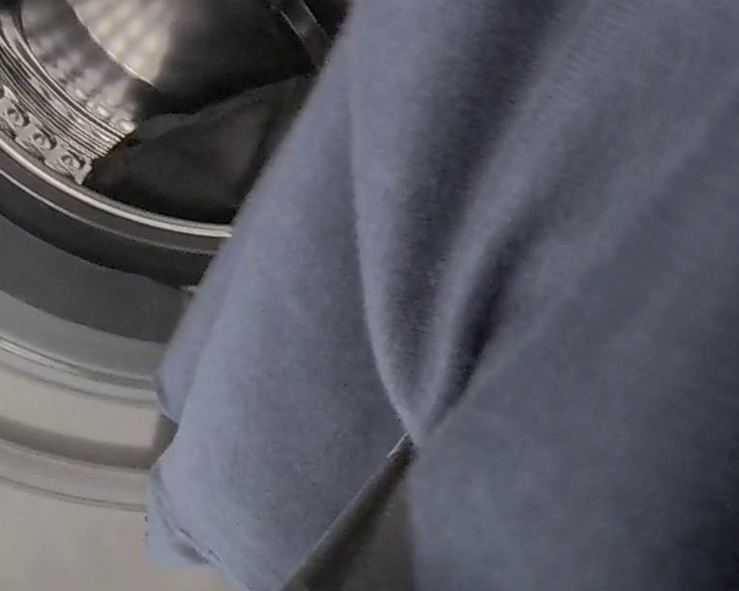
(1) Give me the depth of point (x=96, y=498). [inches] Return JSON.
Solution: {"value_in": 8.2}
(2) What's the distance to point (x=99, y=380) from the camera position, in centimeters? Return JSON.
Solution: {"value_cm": 17.2}
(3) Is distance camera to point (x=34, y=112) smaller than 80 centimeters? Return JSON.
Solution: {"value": true}
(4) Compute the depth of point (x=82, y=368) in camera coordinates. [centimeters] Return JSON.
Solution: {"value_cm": 16.7}
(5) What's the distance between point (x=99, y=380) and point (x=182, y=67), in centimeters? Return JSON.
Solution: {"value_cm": 31.8}
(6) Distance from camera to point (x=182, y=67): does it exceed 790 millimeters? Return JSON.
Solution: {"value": false}
